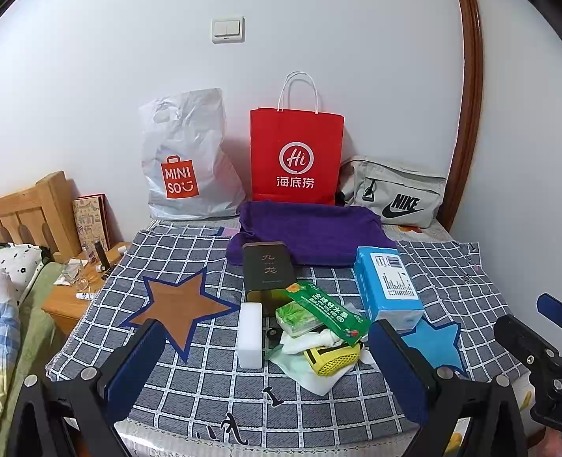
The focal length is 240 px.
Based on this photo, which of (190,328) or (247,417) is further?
(190,328)

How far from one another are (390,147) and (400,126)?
0.08 m

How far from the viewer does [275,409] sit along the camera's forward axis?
235 mm

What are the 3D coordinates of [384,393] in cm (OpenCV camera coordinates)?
(14.7, 22.1, 25.5)

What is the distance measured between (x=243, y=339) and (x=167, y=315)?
15.8 cm

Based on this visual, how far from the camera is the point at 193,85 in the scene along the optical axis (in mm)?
578

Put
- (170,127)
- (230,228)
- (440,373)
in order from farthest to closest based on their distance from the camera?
(230,228) > (170,127) > (440,373)

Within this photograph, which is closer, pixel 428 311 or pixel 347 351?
pixel 347 351

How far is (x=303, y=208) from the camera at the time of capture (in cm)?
64.0

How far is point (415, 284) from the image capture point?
447 millimetres

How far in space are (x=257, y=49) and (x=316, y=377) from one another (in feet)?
2.46

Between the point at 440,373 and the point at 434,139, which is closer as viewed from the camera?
the point at 440,373

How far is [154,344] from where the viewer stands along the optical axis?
0.281ft

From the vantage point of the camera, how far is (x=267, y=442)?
0.634 feet

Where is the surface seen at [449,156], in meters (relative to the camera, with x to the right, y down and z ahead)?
(0.624, -0.282, 0.712)

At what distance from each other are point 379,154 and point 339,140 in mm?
223

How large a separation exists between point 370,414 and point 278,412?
12.1cm

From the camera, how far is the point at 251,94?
611 millimetres

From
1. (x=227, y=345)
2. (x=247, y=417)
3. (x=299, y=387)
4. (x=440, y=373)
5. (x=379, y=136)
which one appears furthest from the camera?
(x=379, y=136)

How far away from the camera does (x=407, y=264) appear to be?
0.50 metres

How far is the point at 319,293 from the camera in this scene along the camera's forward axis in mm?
338

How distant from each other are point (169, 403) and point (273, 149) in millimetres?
561

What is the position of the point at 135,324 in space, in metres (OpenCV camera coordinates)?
(-0.233, 0.149, 0.316)
